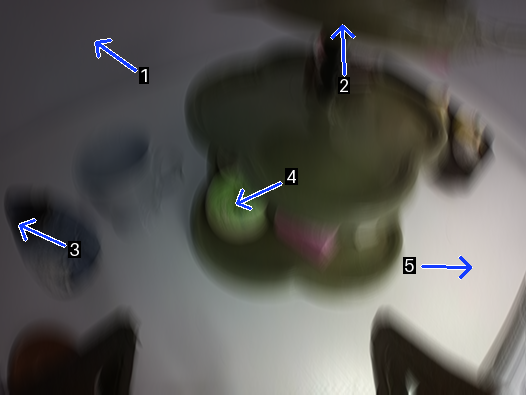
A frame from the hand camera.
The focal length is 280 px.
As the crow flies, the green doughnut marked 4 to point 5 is 13 inches.
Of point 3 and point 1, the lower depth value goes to point 3.
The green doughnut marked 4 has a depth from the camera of 12 inches.
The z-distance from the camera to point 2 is 4 inches.
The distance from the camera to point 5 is 11 inches.
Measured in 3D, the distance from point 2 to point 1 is 19 inches.
